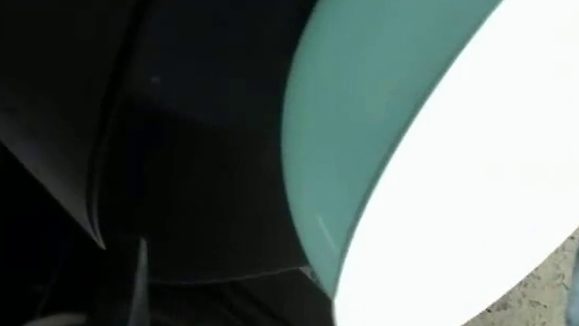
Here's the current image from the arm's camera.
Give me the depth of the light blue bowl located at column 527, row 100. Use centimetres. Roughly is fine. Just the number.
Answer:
29
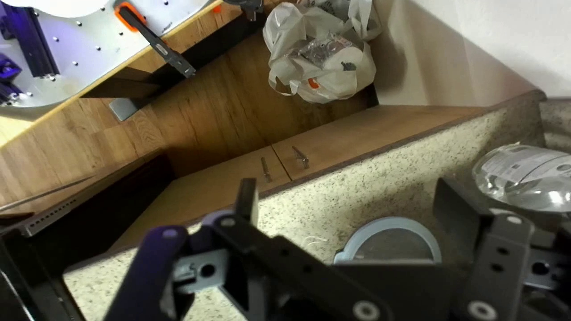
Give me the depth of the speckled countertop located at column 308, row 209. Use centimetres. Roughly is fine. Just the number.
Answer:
56
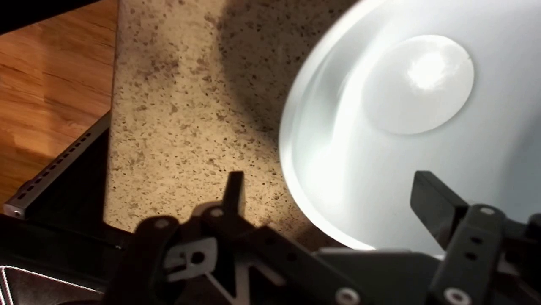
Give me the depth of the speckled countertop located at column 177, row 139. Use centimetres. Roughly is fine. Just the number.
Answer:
27
